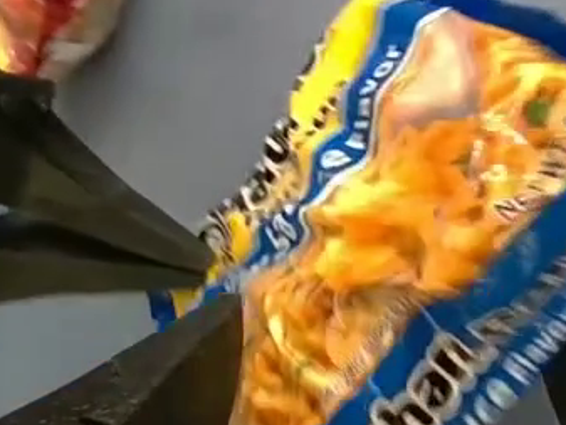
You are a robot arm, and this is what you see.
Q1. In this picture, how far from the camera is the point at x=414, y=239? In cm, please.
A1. Roughly 9.3cm from the viewpoint.

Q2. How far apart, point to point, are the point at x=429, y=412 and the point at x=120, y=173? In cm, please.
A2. Somewhere around 20.2cm.

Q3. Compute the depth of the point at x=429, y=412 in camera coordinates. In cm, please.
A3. 8.6cm or so.

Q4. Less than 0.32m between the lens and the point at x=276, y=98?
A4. yes

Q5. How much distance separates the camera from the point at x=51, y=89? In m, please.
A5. Approximately 0.168m.

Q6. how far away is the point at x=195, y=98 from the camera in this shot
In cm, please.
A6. It's roughly 23.0cm from the lens.

